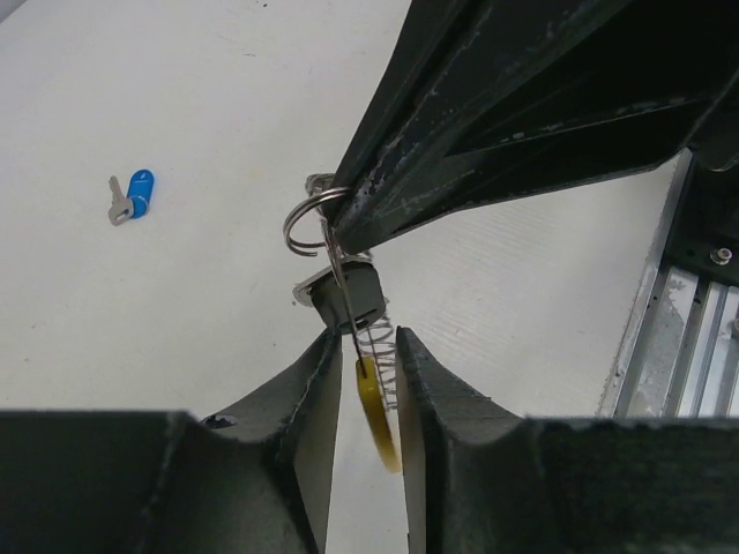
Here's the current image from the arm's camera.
Input: What distance is the spot at pixel [519, 129] from the camera at?
[A] 2.0 inches
[B] 0.7 inches
[C] 1.2 inches
[D] 3.4 inches
Output: [D] 3.4 inches
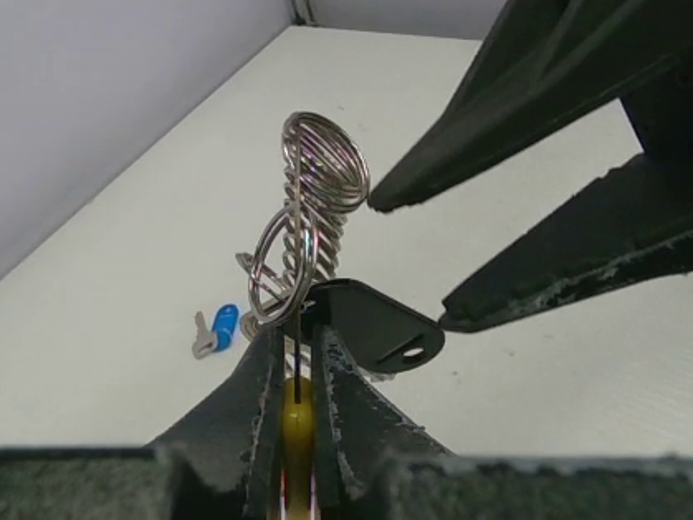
Input: What distance is the spot at pixel [607, 272] from the camera at?
[A] 5.0 inches
[B] 2.4 inches
Output: [A] 5.0 inches
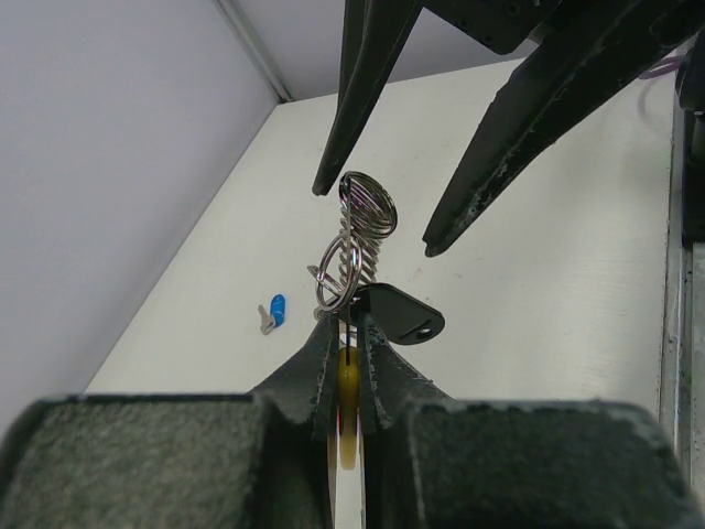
Input: What distance is the spot at pixel [587, 75] from the camera at?
[A] 4.0 inches
[B] 8.6 inches
Output: [A] 4.0 inches
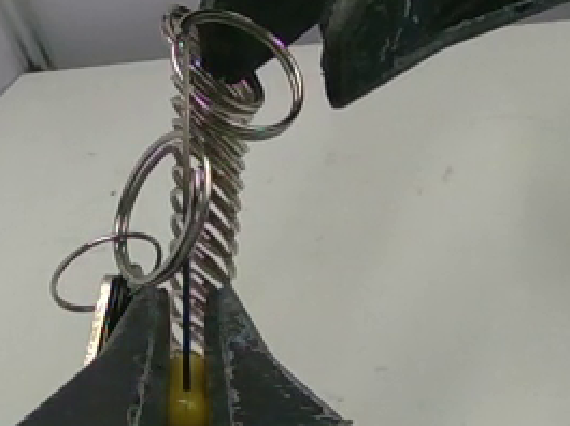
Input: What distance is the spot at pixel [353, 214] from the camera at?
[A] 110.6 inches
[B] 50.6 inches
[C] 10.6 inches
[D] 23.2 inches
Output: [D] 23.2 inches
